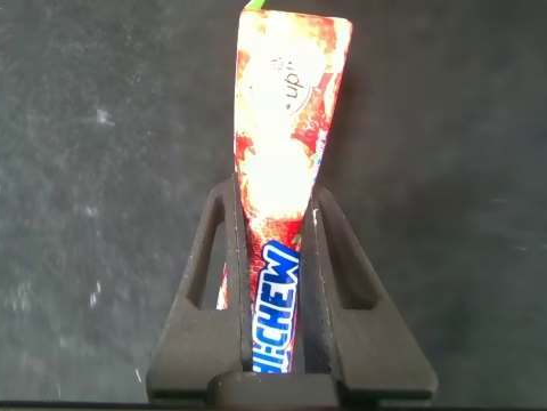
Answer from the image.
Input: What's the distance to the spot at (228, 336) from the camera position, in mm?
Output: 75 millimetres
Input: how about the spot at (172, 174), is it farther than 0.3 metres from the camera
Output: no
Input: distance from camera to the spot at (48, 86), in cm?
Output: 12.4 centimetres
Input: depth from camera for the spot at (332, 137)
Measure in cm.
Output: 14.2 centimetres
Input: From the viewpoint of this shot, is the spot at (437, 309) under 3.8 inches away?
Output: no
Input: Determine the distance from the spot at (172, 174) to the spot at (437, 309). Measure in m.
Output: 0.126 metres
